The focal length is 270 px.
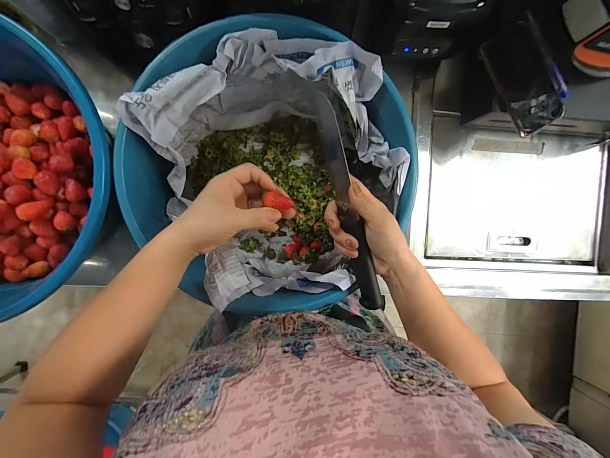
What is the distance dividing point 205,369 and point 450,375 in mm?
184

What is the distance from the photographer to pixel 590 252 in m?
0.543

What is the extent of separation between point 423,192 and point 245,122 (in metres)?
0.352

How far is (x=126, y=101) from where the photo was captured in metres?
0.295

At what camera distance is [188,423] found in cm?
16.2

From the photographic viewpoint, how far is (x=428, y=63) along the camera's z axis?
1.561 ft

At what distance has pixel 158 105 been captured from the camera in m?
0.306

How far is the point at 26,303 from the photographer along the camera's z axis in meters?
0.318

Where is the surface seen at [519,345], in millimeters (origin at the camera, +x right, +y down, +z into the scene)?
(1068, 578, 1328)

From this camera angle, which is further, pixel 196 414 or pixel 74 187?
pixel 74 187

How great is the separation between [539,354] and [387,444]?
163.7cm

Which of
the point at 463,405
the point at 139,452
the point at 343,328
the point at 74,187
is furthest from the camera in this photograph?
the point at 74,187

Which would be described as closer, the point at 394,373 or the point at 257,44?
the point at 394,373

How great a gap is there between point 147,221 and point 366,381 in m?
0.318

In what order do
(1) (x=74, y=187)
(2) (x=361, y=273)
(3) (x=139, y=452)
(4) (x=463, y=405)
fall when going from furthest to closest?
(1) (x=74, y=187) → (2) (x=361, y=273) → (4) (x=463, y=405) → (3) (x=139, y=452)

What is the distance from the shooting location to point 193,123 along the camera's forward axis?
0.406m

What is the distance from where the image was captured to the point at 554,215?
0.556 metres

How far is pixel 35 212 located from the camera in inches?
14.17

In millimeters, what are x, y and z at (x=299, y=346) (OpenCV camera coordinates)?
(-4, 95, 216)

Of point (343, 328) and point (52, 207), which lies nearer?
point (343, 328)

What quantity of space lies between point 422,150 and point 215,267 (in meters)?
0.421

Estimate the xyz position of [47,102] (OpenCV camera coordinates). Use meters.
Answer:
(-0.364, -0.178, 0.377)

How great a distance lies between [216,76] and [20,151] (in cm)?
28.0
